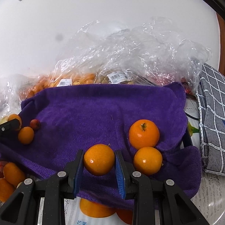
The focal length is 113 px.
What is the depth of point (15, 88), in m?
0.30
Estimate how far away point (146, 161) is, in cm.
10.9
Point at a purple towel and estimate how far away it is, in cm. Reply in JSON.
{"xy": [97, 117], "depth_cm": 21.3}
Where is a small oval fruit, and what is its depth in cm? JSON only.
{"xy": [25, 134], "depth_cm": 17.6}
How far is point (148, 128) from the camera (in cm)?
13.1
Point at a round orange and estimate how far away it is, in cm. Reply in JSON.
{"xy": [99, 159], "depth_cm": 10.0}
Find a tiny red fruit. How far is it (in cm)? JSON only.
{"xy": [35, 124], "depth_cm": 20.5}
